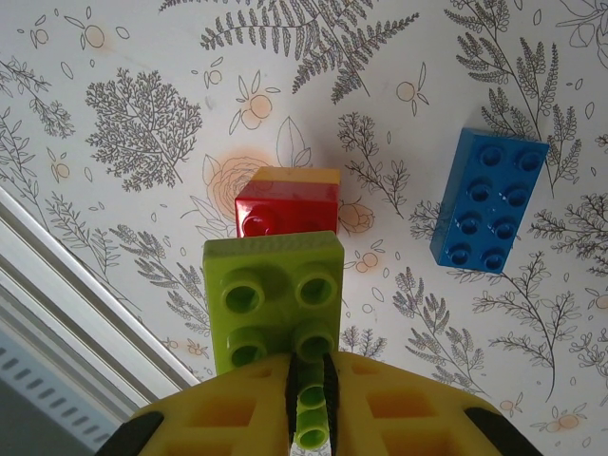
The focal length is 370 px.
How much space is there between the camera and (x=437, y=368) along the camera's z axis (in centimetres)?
23.0

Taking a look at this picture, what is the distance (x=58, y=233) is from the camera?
0.214m

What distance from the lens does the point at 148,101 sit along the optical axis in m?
0.178

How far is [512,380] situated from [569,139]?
5.87 inches

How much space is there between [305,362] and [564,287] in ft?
0.586

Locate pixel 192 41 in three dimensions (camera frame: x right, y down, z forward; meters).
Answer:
(-0.052, -0.084, 0.166)

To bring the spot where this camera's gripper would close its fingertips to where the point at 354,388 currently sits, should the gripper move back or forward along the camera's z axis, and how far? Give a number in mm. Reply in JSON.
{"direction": "back", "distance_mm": 23}

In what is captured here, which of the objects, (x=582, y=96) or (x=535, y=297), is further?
(x=535, y=297)

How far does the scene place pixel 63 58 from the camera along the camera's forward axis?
0.174 m

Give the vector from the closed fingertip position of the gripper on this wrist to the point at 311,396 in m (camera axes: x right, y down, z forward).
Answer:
(0.000, 0.009, 0.004)

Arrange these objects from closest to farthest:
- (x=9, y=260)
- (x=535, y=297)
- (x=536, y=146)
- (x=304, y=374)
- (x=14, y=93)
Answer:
(x=304, y=374) < (x=536, y=146) < (x=14, y=93) < (x=535, y=297) < (x=9, y=260)

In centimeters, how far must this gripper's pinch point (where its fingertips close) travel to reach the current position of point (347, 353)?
1.2

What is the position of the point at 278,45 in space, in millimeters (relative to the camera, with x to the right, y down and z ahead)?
(-12, -81, 163)

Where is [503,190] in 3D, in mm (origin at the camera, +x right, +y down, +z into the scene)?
(86, -16, 162)

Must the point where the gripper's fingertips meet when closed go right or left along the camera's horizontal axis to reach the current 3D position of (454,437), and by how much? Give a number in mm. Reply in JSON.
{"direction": "right", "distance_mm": 21}

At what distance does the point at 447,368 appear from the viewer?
0.752 ft

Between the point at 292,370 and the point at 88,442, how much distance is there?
0.304 metres

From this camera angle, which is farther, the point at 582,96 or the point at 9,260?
the point at 9,260

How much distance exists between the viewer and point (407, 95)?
167 millimetres

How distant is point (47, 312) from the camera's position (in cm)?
24.0

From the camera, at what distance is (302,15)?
15.8cm

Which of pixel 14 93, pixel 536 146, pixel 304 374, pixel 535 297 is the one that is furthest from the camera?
pixel 535 297

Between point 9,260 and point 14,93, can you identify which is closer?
point 14,93

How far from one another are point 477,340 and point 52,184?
10.15 inches

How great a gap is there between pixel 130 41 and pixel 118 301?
151 millimetres

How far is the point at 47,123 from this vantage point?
0.614ft

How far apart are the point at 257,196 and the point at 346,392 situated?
0.216ft
